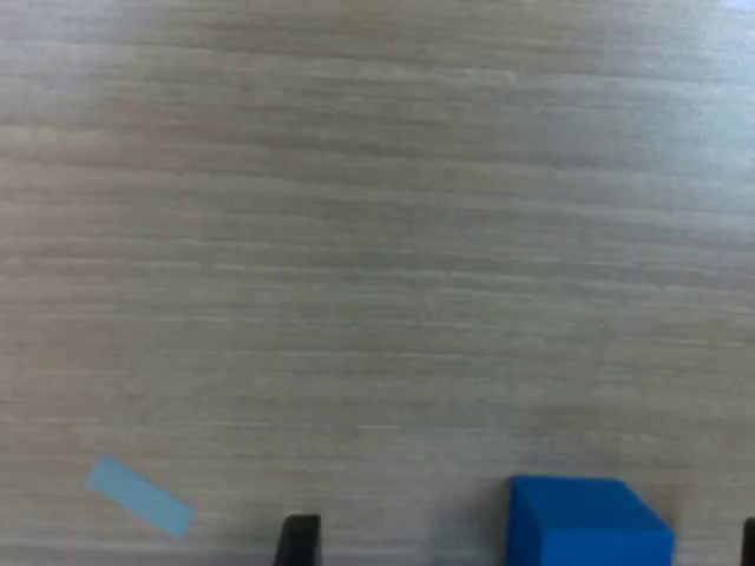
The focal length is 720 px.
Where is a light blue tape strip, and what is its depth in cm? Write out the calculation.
Location: (111, 478)
Opposite edges: (93, 468), (189, 523)
Size in the image = √((189 − 93)² + (523 − 468)²) = 111 px
True size ≈ 2.3 cm
Distance from the camera = focal length × true size ÷ size in the image = 720 × 2.3 ÷ 111 = 14.9 cm
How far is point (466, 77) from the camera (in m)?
0.148
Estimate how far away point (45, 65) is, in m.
0.142
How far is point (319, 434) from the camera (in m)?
0.156
